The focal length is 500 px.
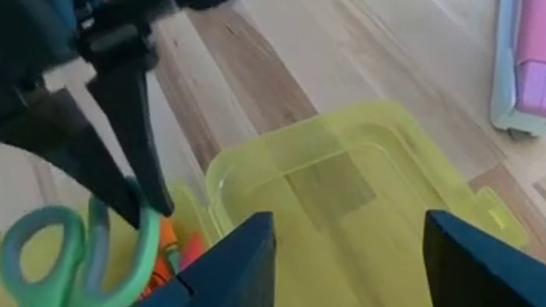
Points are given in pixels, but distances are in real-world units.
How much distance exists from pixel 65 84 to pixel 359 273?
0.25 meters

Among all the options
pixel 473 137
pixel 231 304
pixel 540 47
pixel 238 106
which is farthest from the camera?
pixel 238 106

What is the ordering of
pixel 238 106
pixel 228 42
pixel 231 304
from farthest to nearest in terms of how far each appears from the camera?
1. pixel 228 42
2. pixel 238 106
3. pixel 231 304

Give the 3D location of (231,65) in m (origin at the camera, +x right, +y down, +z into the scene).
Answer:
(-0.030, -0.066, 0.380)

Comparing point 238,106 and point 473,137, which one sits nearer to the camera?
point 473,137

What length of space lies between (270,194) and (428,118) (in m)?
0.12

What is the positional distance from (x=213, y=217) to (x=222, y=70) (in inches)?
4.79

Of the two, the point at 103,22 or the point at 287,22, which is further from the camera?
the point at 287,22

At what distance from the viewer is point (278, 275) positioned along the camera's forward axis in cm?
29.1

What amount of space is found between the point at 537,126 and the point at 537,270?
0.27m

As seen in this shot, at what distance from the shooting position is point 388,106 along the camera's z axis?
0.35m

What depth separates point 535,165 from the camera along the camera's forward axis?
1.024ft

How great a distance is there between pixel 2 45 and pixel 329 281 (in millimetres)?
199

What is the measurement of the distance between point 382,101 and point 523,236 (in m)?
0.13

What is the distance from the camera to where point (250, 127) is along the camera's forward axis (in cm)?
34.9

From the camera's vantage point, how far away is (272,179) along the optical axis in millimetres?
325

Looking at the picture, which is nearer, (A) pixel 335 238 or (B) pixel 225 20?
(A) pixel 335 238

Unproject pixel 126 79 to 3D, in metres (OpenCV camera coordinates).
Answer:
(-0.061, -0.031, 0.214)

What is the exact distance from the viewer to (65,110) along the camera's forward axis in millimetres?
215

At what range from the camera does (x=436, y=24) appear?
385mm

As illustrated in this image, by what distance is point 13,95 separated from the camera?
7.45 inches

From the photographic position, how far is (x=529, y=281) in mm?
69

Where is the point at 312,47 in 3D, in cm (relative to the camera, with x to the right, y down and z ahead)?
(3.1, -8.1, 38.3)
